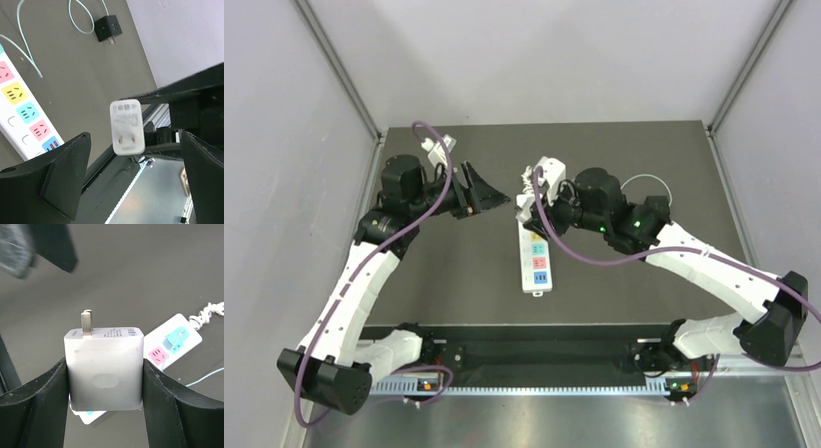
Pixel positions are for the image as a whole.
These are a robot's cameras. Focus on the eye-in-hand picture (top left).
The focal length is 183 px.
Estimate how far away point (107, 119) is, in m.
0.56
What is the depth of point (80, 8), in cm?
52.5
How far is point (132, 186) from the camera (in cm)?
60.9
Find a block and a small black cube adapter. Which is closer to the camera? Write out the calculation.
Block: pixel (128, 126), depth ≈ 18.1 cm
Small black cube adapter: pixel (108, 28), depth ≈ 53.8 cm
Compare the depths: 18.1 < 53.8
Closer: block
